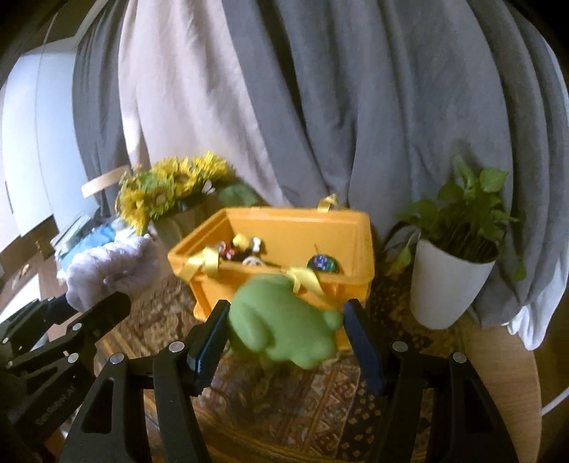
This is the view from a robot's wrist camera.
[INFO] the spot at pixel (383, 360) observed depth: 7cm
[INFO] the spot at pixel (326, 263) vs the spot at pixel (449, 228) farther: the spot at pixel (326, 263)
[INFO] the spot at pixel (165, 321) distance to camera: 37cm
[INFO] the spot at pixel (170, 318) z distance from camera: 38cm
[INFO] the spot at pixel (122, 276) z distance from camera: 12cm
